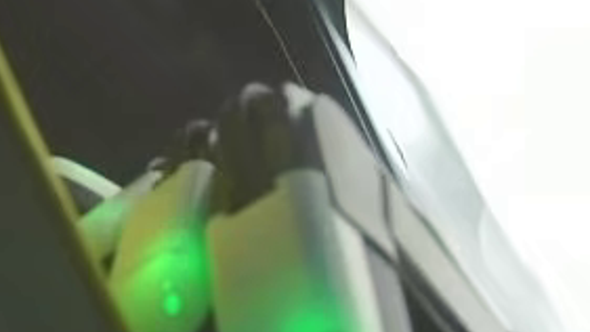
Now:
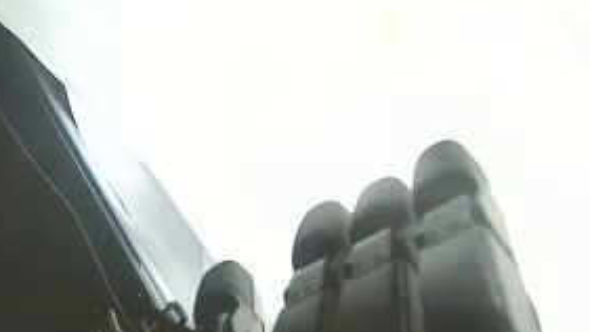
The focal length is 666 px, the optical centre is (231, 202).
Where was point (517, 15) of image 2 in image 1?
out of view
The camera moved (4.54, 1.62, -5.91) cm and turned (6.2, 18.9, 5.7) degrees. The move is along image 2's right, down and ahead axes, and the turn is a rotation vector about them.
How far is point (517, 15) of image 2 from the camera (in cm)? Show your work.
Match in image 1: out of view, so can't triangulate
Depth by eye ~ 32.1 cm
